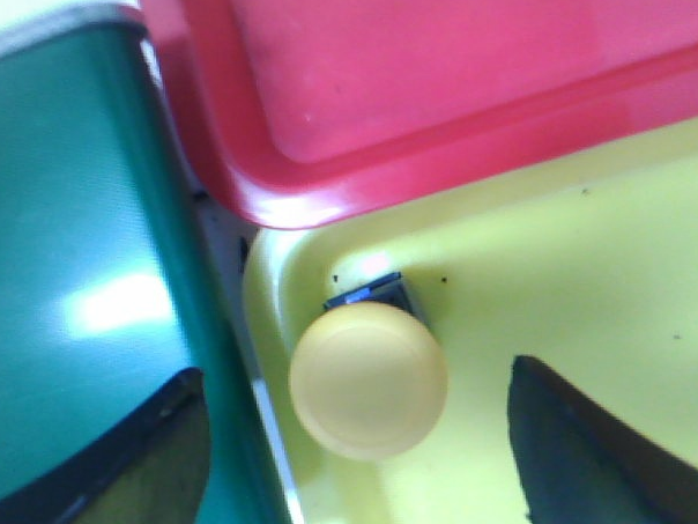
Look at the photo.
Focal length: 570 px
distance camera to the spot at column 666, row 469: 75 millimetres
distance camera to the spot at column 658, row 183: 198 millimetres
distance camera to the spot at column 628, row 462: 77 millimetres
